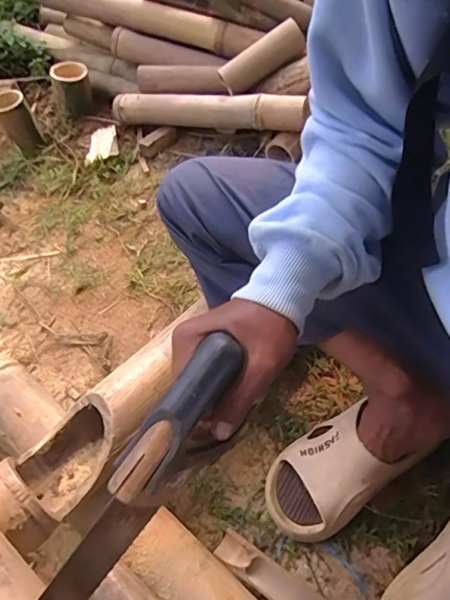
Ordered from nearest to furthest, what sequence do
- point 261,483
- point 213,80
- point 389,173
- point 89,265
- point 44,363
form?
point 389,173
point 261,483
point 44,363
point 89,265
point 213,80

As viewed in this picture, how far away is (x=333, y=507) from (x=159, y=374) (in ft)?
0.841

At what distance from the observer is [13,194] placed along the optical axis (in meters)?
0.990

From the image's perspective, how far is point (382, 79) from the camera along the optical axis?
0.333 m

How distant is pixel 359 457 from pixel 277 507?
4.59 inches

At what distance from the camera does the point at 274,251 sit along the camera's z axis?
366 millimetres

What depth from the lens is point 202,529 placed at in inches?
23.85

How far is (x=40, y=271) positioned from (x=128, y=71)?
1.762 feet

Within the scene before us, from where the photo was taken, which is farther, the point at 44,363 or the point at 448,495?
the point at 44,363

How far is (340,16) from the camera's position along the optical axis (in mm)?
321

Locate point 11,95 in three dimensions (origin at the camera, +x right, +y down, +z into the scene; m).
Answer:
(-0.437, -0.419, 0.980)

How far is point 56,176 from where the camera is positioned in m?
1.008

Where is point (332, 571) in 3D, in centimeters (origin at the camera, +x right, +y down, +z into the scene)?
(12.8, 32.2, 56.8)

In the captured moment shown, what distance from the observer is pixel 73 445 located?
56.9cm

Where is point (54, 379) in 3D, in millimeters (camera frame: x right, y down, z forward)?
(-263, 123, 740)

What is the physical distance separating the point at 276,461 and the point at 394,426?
0.536 ft

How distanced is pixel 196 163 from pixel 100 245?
16.00 inches

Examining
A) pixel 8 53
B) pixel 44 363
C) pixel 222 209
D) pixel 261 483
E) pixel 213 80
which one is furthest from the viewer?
pixel 8 53

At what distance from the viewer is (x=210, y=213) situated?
0.542 m

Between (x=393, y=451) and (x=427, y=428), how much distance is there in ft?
0.152

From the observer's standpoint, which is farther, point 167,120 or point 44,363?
point 167,120

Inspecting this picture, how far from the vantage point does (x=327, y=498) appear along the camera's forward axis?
56.4 cm

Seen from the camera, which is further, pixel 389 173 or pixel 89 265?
pixel 89 265
